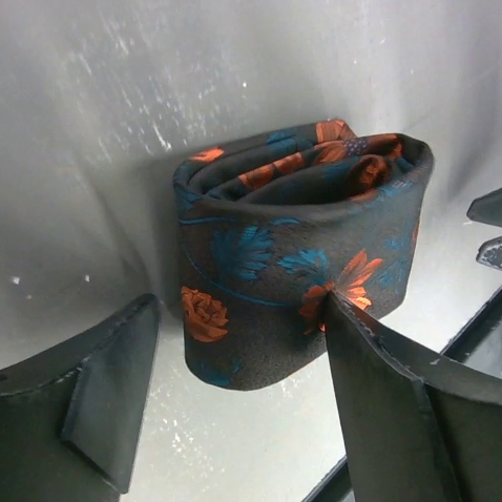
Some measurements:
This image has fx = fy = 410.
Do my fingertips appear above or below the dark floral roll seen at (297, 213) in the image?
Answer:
below
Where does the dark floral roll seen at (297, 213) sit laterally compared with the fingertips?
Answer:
1.6cm to the right
